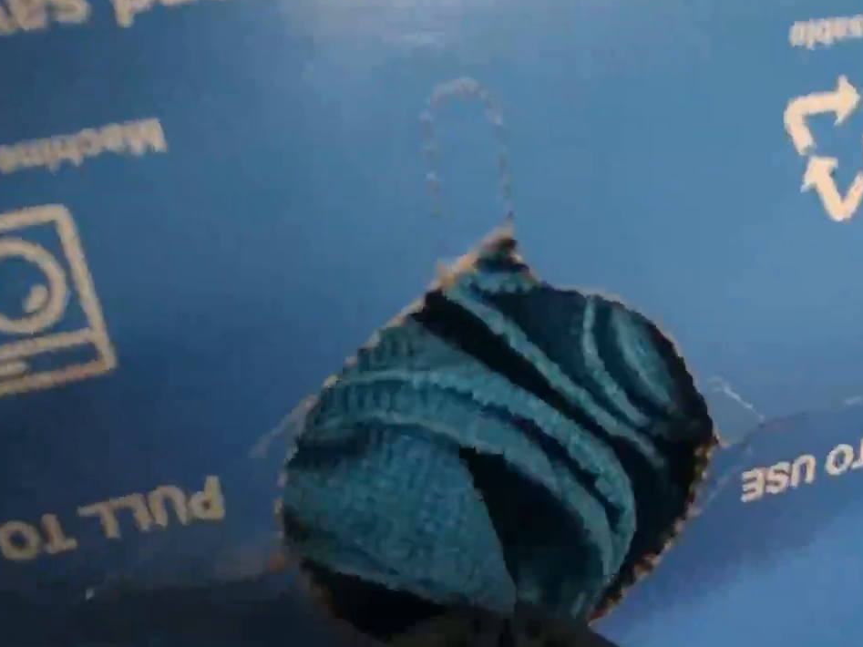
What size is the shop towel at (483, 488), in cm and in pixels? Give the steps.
Real span ~ 4.2 cm
Edges: (425, 604), (583, 292)
Apparent span = sqrt((583 - 425)**2 + (604 - 292)**2) = 350 px
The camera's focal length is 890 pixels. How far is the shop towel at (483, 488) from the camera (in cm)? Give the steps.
Depth = focal length * real span / apparent span = 890 * 4.2 / 350 = 10.7 cm
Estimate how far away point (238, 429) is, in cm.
9.4
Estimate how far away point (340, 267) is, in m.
0.09
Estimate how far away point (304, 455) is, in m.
0.10
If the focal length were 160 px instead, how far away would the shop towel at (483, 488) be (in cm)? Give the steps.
Depth = focal length * real span / apparent span = 160 * 4.2 / 350 = 1.9 cm
